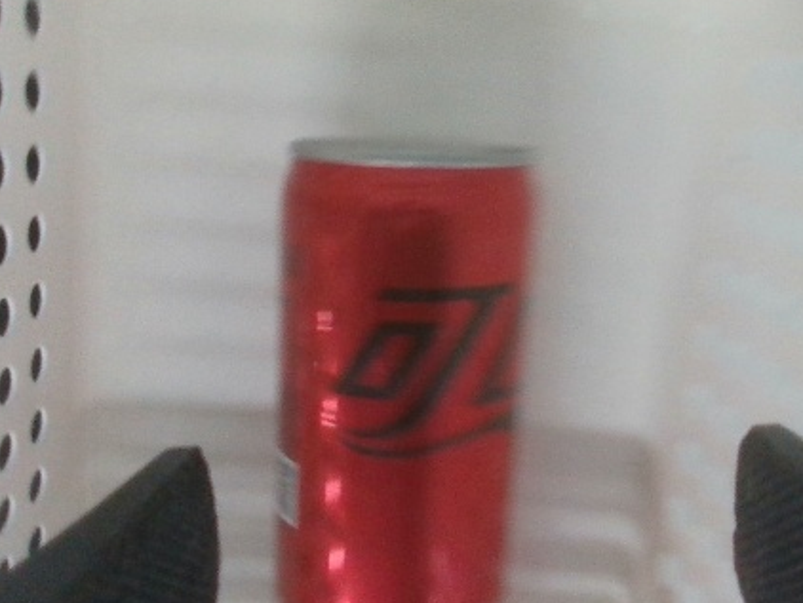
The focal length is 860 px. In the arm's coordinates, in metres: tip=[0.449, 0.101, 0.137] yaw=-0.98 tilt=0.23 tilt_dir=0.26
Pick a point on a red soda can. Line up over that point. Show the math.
Red soda can: at (402, 398)
Where the gripper would land: (455, 387)
Offset right in the image ~ -0.011 m
Offset up in the image ~ -0.002 m
Image right, in the arm's axes = (cos(yaw), sin(yaw)) = (cos(-0.98), sin(-0.98)) = (0.557, -0.830)
Image up, in the arm's axes = (-sin(yaw), cos(yaw)) = (0.830, 0.557)
Move = offset right * image right + offset up * image up = -0.011 * (0.557, -0.830) + (-0.002) * (0.830, 0.557) = (-0.008, 0.008) m
Target = tip + move = (0.449, 0.101) + (-0.008, 0.008) = (0.441, 0.109) m
Length of the move = sqrt((-0.008)**2 + 0.008**2) = 0.011 m
Lined up before moving (within 0.02 m)? 0.011 < 0.02, so yes
